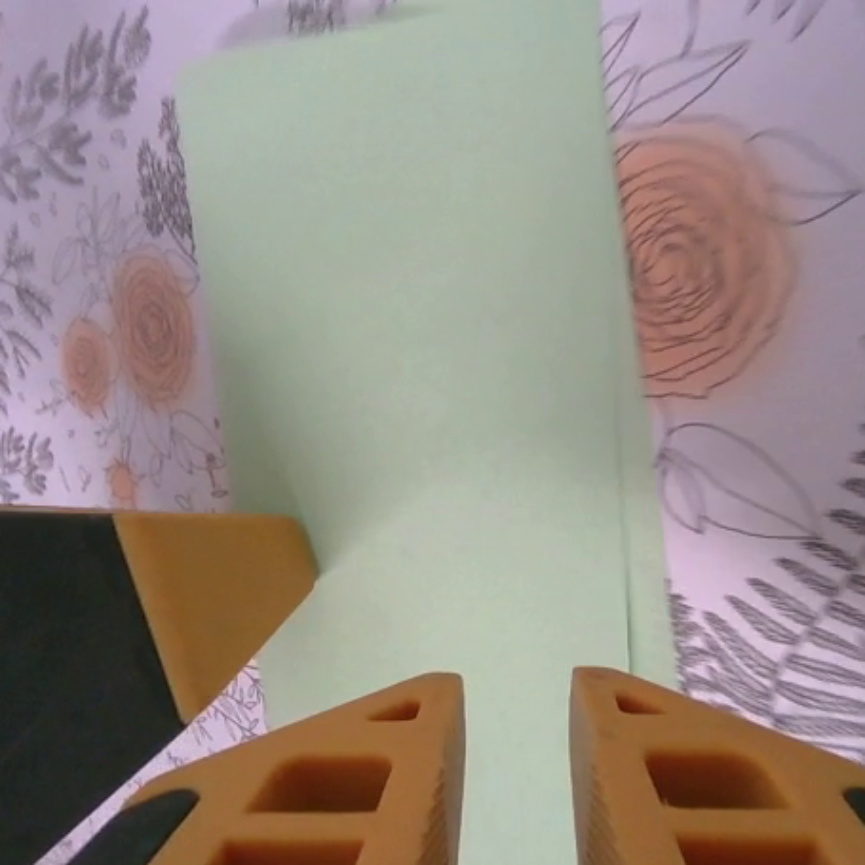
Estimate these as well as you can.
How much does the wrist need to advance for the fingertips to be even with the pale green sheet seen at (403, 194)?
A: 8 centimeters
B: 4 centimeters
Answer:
A
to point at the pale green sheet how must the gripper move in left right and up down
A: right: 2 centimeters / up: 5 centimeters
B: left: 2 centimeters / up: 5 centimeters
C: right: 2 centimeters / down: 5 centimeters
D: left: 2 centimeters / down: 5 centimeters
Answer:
B
